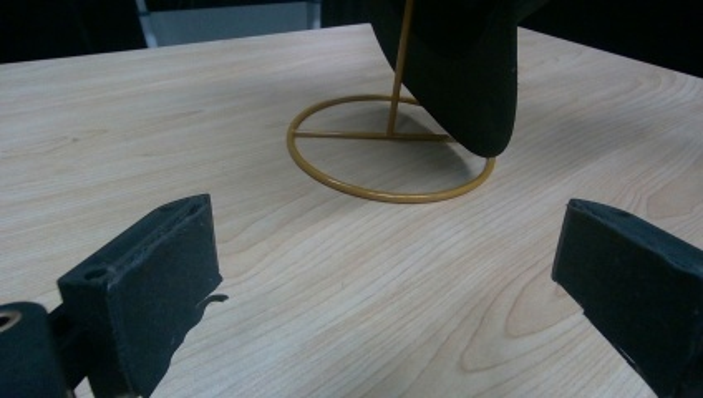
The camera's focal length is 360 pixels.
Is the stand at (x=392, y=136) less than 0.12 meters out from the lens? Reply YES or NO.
NO

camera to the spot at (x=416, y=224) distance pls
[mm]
211

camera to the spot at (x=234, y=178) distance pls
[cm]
23.7

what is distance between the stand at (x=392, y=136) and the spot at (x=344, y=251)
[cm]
12.8

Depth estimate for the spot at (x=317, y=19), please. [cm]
174.1

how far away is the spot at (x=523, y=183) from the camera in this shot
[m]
0.249

